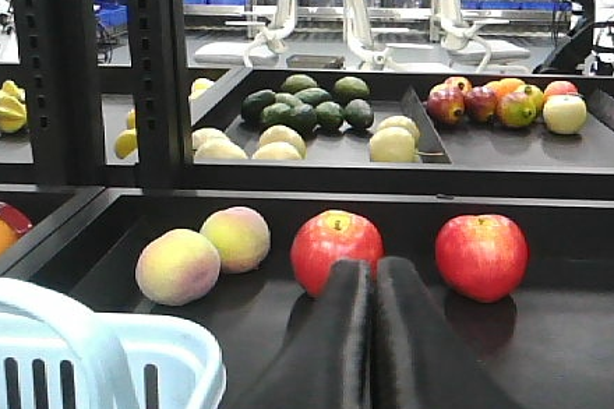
Q1. If the pinker apple near column 480, row 249 were slid straight up to the top edge of the photo, would it still be in the right half?
A1. Yes.

Q2. Moving sideways, through which edge could the pale blue-white slotted plastic basket near column 34, row 374 leave the frame after the shorter trip: left or right?
A2. Left.

Q3. Suppose the image were accidentally flipped left-to-right. On which side of centre would the pale blue-white slotted plastic basket near column 34, row 374 then be, left or right?
A3. Right.

Q4. In a mirror-image copy of this photo, is the pinker apple near column 480, row 249 to the right or left of the bright pink-red apple near column 332, row 236?
A4. Left.

